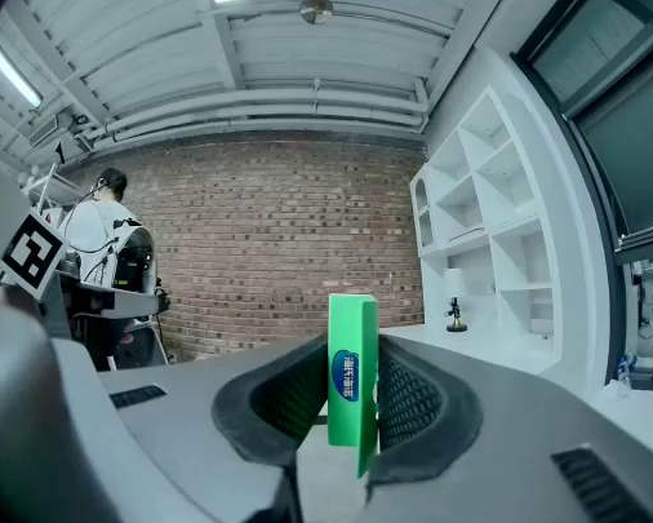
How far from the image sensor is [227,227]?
1.52 metres

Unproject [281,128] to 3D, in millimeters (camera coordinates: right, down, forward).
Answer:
(-469, -1287, 1662)

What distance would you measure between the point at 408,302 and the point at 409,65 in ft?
6.89

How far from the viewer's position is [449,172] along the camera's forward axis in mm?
1168

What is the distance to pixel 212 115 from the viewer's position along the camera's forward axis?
1389mm

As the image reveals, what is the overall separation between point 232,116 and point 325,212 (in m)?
1.24

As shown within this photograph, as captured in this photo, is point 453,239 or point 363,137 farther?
point 363,137

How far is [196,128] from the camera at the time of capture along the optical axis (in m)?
1.51

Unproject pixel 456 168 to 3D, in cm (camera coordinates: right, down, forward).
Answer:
(93.0, -66.2, 112.8)

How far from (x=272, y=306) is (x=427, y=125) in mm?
2247

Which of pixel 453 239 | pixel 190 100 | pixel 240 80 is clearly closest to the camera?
pixel 453 239

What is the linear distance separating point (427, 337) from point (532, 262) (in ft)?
2.19

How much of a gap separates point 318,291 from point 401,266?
27.13 inches

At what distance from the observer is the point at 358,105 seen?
1394 millimetres

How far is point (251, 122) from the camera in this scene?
4.998ft

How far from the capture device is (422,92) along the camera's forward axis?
1239mm

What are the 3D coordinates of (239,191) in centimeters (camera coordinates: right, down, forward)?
(-75.9, -58.1, 156.6)

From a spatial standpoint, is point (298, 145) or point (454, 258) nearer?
point (454, 258)

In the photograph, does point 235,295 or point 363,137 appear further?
point 363,137

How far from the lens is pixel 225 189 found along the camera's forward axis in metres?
1.57

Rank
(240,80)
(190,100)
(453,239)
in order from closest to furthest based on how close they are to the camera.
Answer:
(453,239)
(190,100)
(240,80)

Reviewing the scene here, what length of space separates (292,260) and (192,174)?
1287 mm

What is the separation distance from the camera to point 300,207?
5.098 feet
